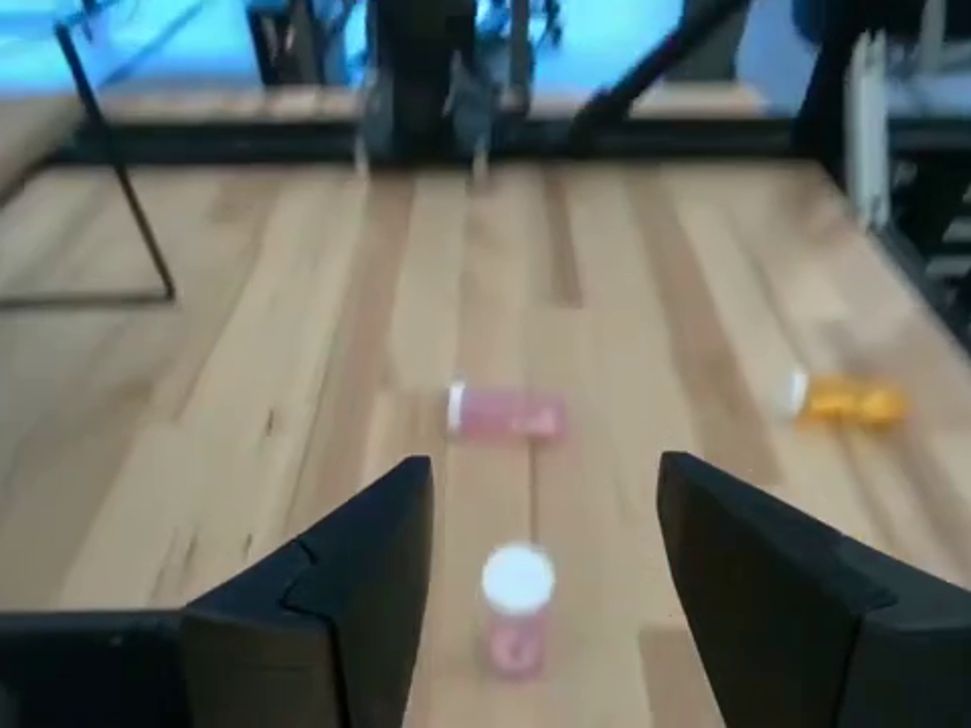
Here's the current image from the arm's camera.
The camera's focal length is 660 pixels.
If the small orange medicine bottle @ (x=830, y=397) shifted slightly left in the frame, would the horizontal distance between the small orange medicine bottle @ (x=830, y=397) and the white cap @ (x=520, y=567) shrink?

Yes

If a scanner read the photo column by column starting from the left, which would it reach first: the white cap @ (x=520, y=567) or the small orange medicine bottle @ (x=830, y=397)?

The white cap

If fog creeps into the image from the top edge, which of the white cap @ (x=520, y=567) or the small orange medicine bottle @ (x=830, y=397) is swallowed first?

The small orange medicine bottle

